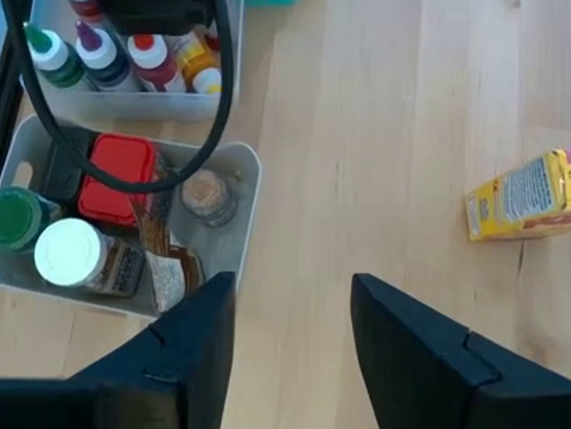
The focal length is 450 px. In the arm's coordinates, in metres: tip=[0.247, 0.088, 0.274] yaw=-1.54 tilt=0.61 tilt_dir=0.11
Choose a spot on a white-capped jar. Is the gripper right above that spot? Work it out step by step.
White-capped jar: at (89, 259)
Spot straight below the gripper: (283, 321)
Offset right in the image ≈ -0.125 m
Offset up in the image ≈ 0.036 m
Image right, in the arm's axes = (cos(yaw), sin(yaw)) = (cos(-1.54), sin(-1.54)) = (0.031, -1.000)
Image up, in the arm's axes = (-sin(yaw), cos(yaw)) = (1.000, 0.031)
Move = offset right × image right + offset up × image up = -0.125 × (0.031, -1.000) + 0.036 × (1.000, 0.031) = (0.032, 0.126) m
Goal = tip + move = (0.247, 0.088) + (0.032, 0.126) = (0.279, 0.214) m
Distance to move = √(0.032² + 0.126²) = 0.130 m
Lined up (within 0.02 m)? 0.130 ≥ 0.02, so no
